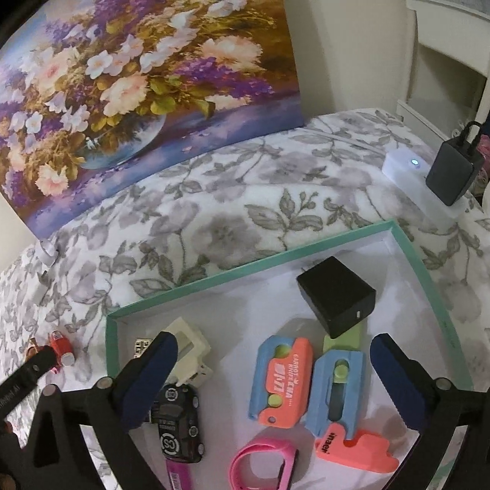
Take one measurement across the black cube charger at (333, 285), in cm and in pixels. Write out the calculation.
Real size ≈ 5.6 cm
Edges: (318, 263), (358, 322)
Size in the image = √((358 - 318)² + (322 - 263)²) = 71 px
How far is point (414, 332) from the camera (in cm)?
16.7
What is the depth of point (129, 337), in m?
0.197
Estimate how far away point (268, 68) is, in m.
0.233
